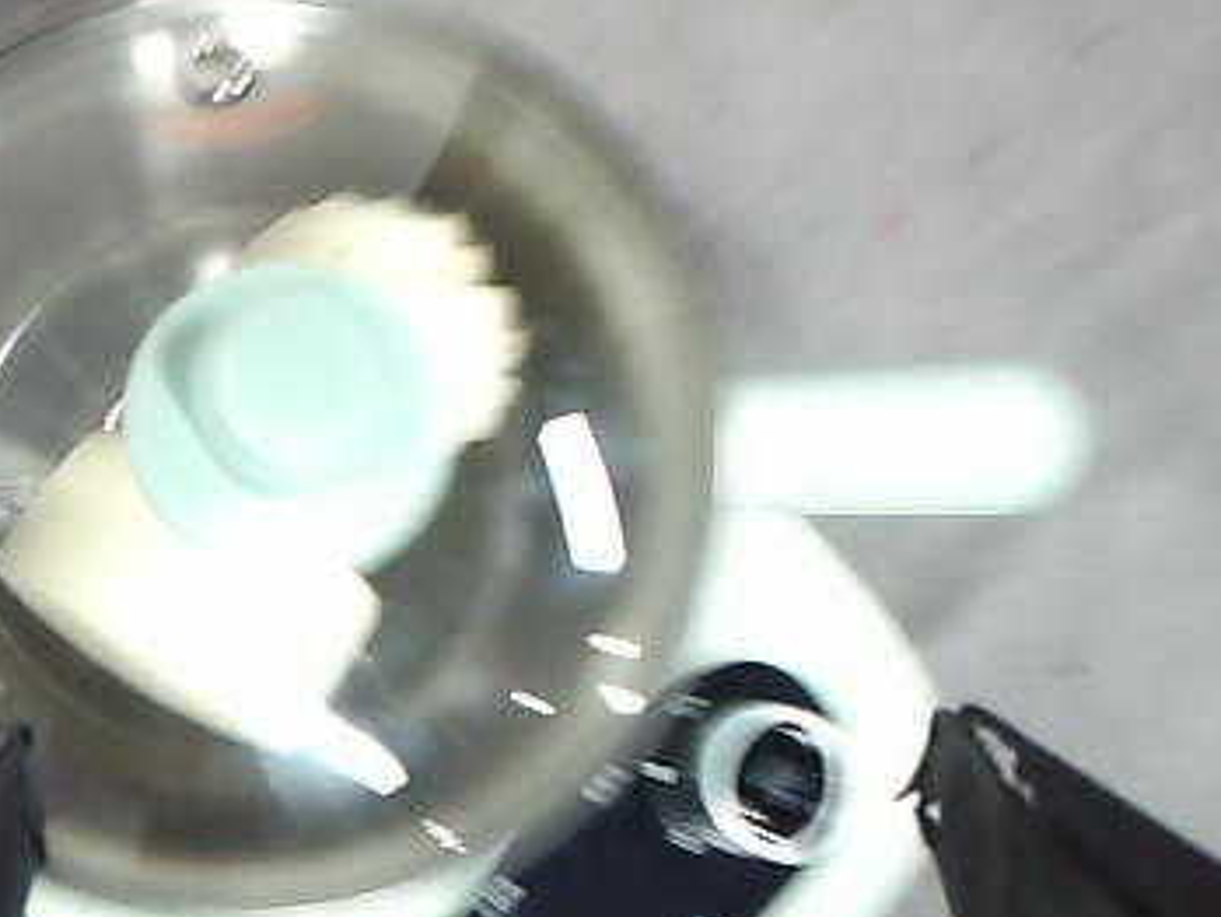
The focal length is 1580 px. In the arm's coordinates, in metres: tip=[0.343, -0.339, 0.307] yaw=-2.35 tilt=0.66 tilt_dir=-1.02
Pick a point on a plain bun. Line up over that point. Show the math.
Plain bun: pixel (187, 593)
Going straight down, the gripper lands at: (342, 808)
Gap right in the image ≈ -0.027 m
Gap up in the image ≈ 0.034 m
Image right, in the arm's axes = (cos(yaw), sin(yaw)) = (cos(-2.35), sin(-2.35)) = (-0.703, -0.711)
Image up, in the arm's axes = (-sin(yaw), cos(yaw)) = (0.711, -0.703)
Move = gap right × image right + gap up × image up = -0.027 × (-0.703, -0.711) + 0.034 × (0.711, -0.703) = (0.043, -0.005) m
New position = tip + move = (0.343, -0.339) + (0.043, -0.005) = (0.386, -0.344) m
Distance to move = √(0.043² + (-0.005)²) = 0.043 m
Lined up before moving (within 0.02 m)? 0.043 ≥ 0.02, so no
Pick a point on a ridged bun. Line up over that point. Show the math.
Ridged bun: pixel (456, 292)
Going straight down, the gripper lands at: (342, 808)
Gap right in the image ≈ 0.015 m
Gap up in the image ≈ 0.084 m
Image right, in the arm's axes = (cos(yaw), sin(yaw)) = (cos(-2.35), sin(-2.35)) = (-0.703, -0.711)
Image up, in the arm's axes = (-sin(yaw), cos(yaw)) = (0.711, -0.703)
Move = gap right × image right + gap up × image up = 0.015 × (-0.703, -0.711) + 0.084 × (0.711, -0.703) = (0.049, -0.070) m
New position = tip + move = (0.343, -0.339) + (0.049, -0.070) = (0.392, -0.409) m
Distance to move = √(0.049² + (-0.070)²) = 0.085 m
Lined up before moving (within 0.02 m)? 0.085 ≥ 0.02, so no
